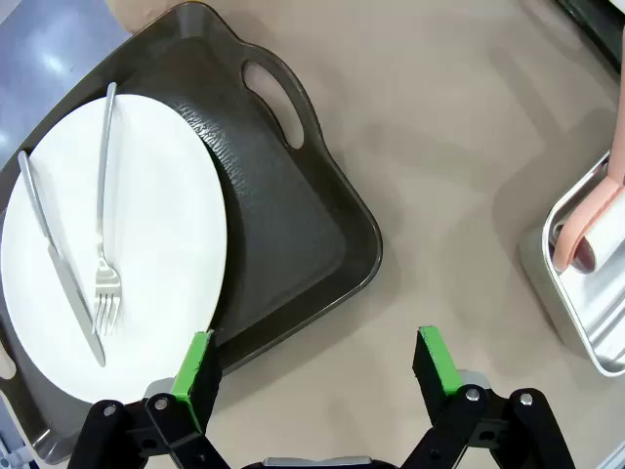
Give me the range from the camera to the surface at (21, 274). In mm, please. 257 mm
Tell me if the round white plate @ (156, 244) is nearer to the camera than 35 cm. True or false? true
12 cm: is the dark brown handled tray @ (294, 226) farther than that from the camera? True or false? true
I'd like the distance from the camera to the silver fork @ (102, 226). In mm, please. 251 mm
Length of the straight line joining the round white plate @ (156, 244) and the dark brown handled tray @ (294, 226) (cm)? 10.3 cm
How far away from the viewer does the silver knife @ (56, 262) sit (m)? 0.253 m
